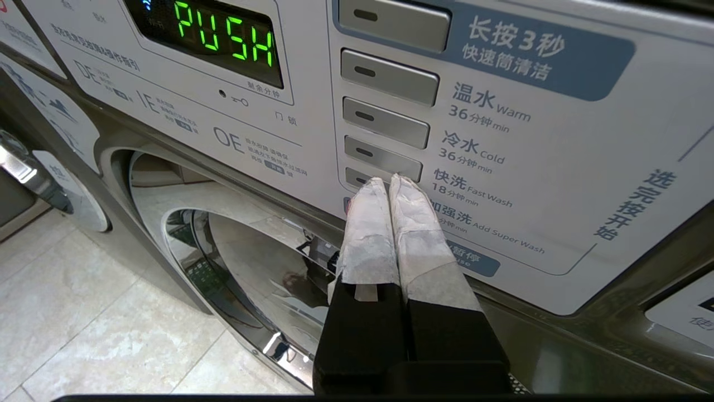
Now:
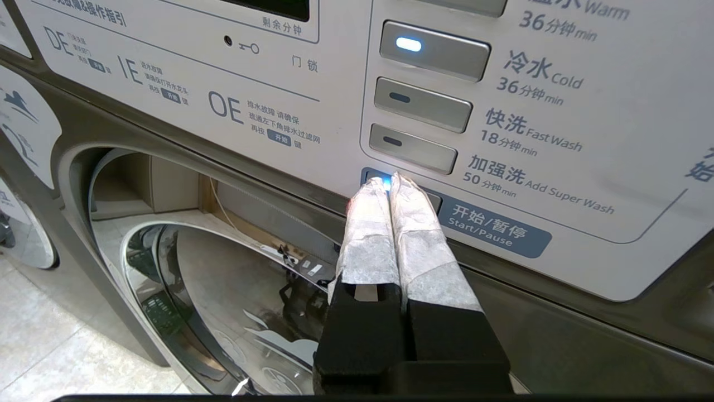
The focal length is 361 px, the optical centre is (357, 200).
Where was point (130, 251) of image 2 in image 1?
[170, 226]
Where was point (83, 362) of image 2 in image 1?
[142, 309]
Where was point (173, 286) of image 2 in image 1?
[211, 254]
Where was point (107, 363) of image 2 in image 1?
[162, 311]
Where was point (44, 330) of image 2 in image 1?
[107, 282]
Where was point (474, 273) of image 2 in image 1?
hidden
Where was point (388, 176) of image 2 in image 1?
hidden
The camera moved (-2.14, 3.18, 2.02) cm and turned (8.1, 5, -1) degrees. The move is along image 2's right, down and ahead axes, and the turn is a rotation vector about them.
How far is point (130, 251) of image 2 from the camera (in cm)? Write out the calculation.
Same point in image 1: (170, 226)
Lens distortion: small
Without the rotation = (170, 226) rotated by (-8.1, -5, 1) degrees = (123, 277)
Parallax in y = 277 - 251 = 26 px
Pixels from centre = 277 - 200 = 77 px
Depth = (focal length * move down - pixels from centre * move ahead) / parallax = (361 * 3.18 - 77 * 2.02) / 26 = (1147.98 - 155.54) / 26 = 992.44 / 26 = 38.2 cm
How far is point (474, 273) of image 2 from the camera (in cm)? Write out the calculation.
Same point in image 1: hidden, so can't triangulate
Depth ~ 15.2 cm
